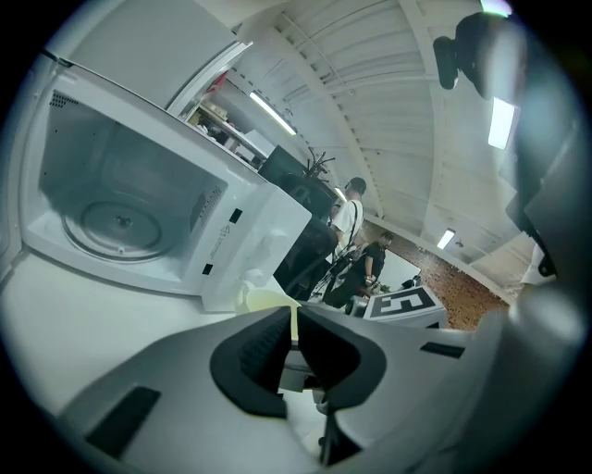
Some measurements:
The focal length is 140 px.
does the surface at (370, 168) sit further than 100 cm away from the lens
Yes

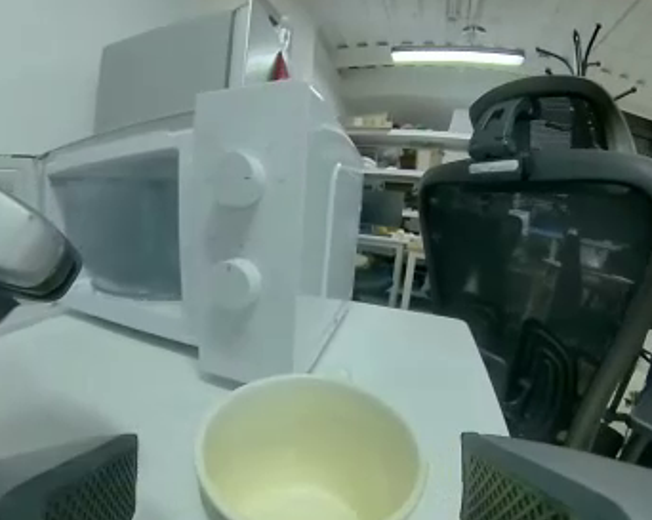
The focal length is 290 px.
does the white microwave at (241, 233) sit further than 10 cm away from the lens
Yes

